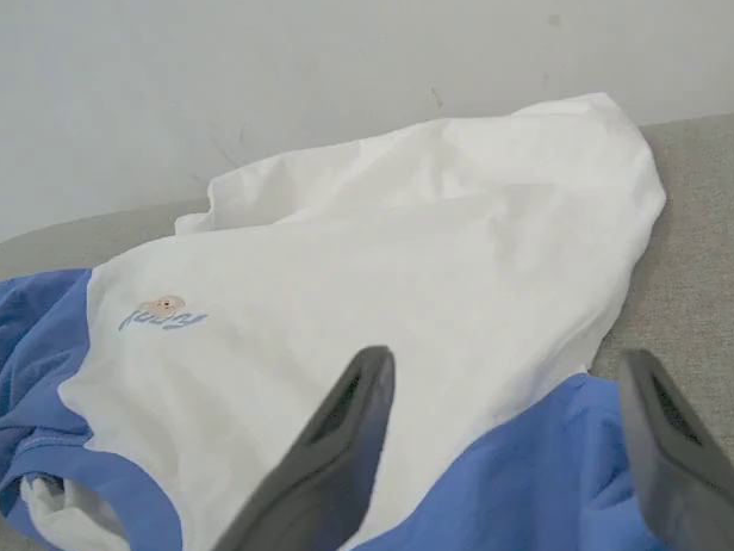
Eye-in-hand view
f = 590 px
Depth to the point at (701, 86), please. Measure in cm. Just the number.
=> 46.5
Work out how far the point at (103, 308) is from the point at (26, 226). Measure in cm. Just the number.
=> 59.7
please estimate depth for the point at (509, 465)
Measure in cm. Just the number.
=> 19.8
